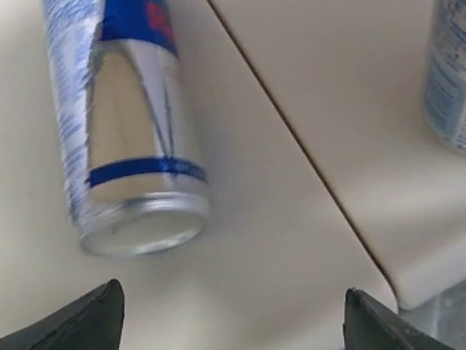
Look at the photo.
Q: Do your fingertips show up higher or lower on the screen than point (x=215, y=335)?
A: higher
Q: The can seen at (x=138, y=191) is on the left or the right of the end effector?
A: left
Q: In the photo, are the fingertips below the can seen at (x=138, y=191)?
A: yes
